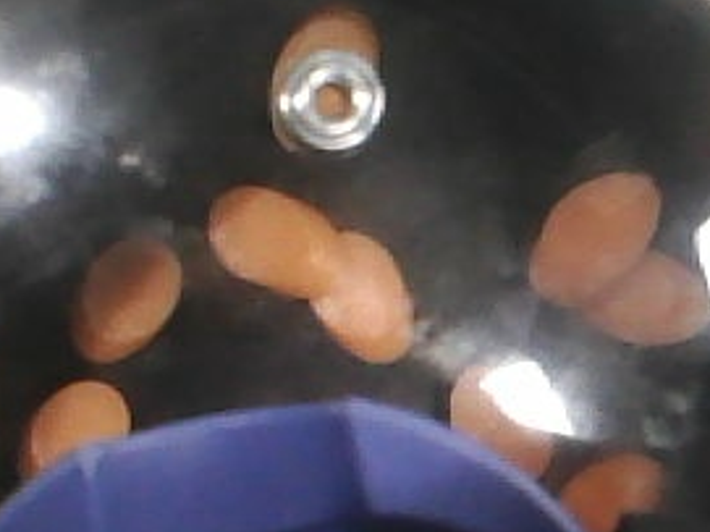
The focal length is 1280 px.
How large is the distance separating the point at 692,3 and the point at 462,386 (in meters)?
0.093

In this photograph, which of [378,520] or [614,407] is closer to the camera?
[378,520]

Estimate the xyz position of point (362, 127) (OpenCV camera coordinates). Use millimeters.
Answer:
(1, -23, 212)

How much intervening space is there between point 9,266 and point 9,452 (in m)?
0.033

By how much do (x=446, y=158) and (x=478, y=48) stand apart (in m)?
0.018

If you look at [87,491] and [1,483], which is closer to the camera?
[87,491]

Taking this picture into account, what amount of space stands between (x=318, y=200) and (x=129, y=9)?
0.143 feet

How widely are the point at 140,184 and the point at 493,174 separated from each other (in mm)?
59

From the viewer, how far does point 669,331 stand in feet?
0.735

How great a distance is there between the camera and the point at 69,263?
0.716 feet

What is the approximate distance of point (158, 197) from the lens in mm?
215

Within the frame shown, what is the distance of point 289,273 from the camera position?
0.699 ft

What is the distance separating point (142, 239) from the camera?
21.6 cm

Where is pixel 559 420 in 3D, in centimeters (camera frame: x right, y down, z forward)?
(3.5, 2.7, 22.4)

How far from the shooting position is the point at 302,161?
0.213 m

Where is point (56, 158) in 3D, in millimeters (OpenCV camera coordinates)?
(-50, -18, 213)

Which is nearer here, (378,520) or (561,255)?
(378,520)

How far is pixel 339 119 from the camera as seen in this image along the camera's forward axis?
212 mm

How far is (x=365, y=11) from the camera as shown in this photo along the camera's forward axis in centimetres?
20.8

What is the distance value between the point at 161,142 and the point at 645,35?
90 mm

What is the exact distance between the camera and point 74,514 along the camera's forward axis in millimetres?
92
